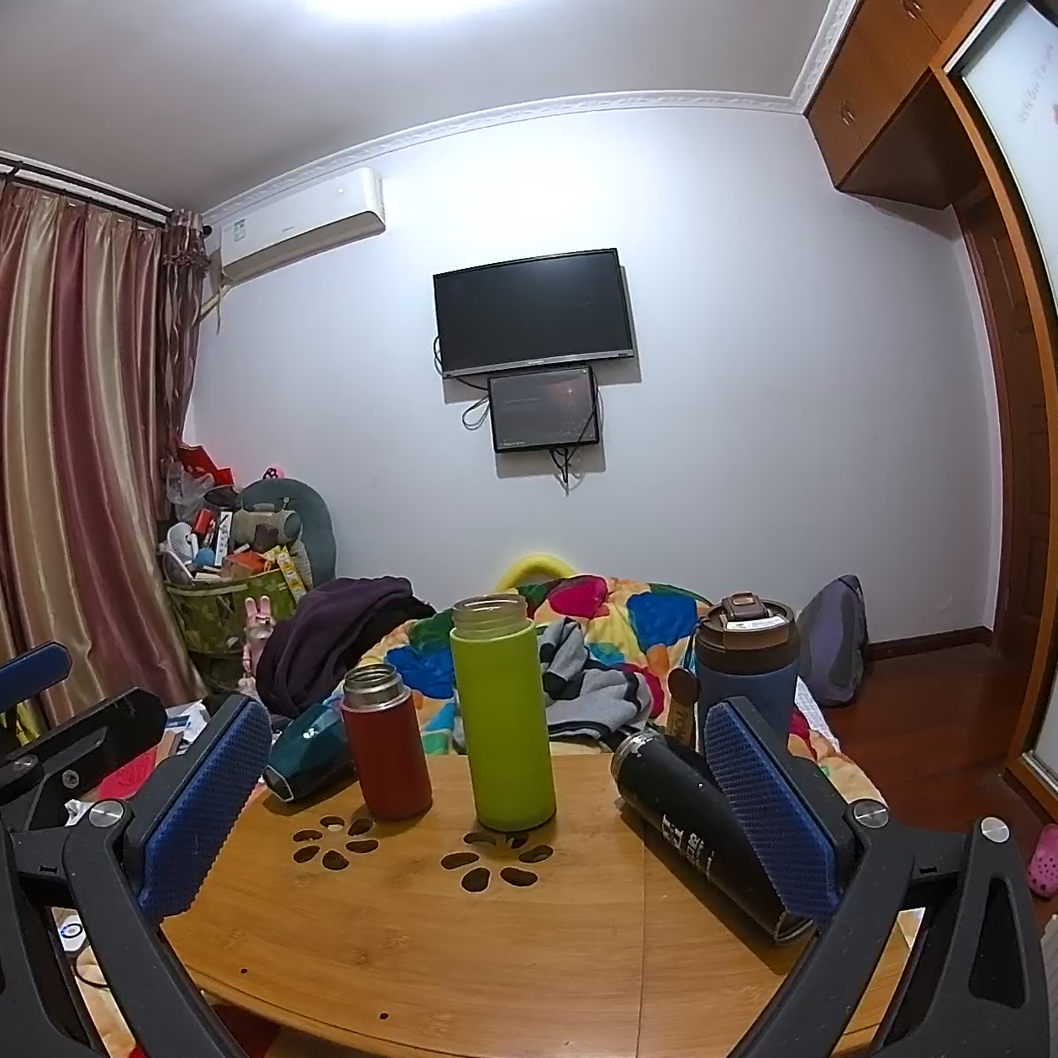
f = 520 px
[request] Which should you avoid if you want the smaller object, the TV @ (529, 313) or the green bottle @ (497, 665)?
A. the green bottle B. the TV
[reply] B.
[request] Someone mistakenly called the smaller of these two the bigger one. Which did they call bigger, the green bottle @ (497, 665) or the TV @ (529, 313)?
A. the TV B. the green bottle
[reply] B.
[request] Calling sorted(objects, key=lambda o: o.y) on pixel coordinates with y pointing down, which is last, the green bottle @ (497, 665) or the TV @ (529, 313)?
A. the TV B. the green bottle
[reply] B.
